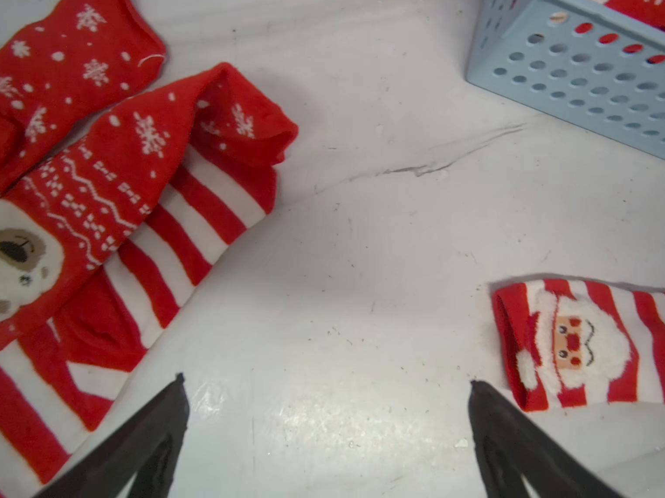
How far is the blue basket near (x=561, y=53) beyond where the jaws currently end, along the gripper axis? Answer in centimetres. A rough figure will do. Roughly 14 centimetres ahead of the tips.
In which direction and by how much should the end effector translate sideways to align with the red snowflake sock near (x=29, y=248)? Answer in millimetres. About 182 millimetres to the left, I think.
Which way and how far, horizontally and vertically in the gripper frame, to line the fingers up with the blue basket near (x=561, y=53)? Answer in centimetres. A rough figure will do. You'd move 14 centimetres to the right and 10 centimetres up.
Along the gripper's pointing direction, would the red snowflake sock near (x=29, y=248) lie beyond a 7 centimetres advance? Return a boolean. true
